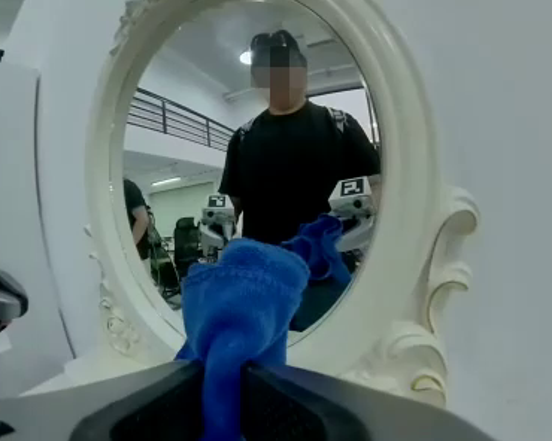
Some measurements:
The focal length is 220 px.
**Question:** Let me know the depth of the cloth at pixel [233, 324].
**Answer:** I'd say 9 centimeters.

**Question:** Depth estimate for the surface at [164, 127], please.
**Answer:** 415 centimeters from the camera.

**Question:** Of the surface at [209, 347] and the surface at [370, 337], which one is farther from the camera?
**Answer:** The surface at [370, 337].

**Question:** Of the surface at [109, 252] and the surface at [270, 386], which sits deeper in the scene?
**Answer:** The surface at [109, 252] is the farther one.

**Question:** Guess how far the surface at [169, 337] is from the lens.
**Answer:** Its depth is about 33 centimeters.

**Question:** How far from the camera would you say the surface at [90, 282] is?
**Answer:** 49 centimeters, roughly.

